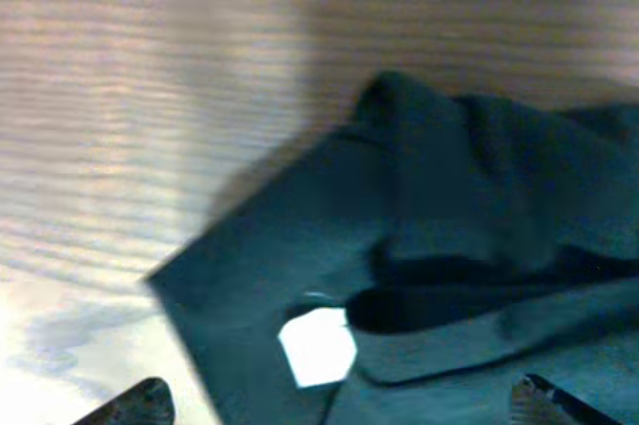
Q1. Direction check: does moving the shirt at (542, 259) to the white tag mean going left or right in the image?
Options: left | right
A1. left

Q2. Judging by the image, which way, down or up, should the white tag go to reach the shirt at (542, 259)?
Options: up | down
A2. up

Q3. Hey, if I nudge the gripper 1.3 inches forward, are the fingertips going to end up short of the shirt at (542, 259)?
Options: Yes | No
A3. Yes

